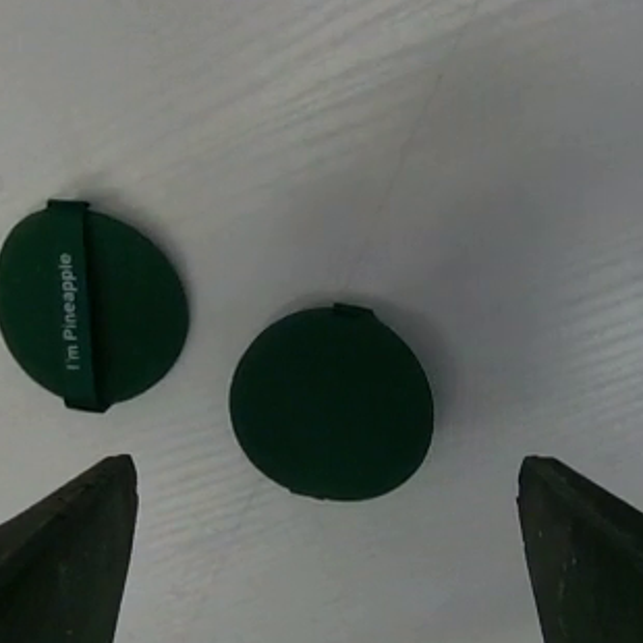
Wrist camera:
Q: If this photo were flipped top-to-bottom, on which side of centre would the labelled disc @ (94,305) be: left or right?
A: left
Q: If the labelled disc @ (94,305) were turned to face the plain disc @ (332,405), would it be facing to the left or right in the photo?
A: right
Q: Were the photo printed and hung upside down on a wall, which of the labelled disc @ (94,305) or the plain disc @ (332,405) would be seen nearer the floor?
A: the labelled disc
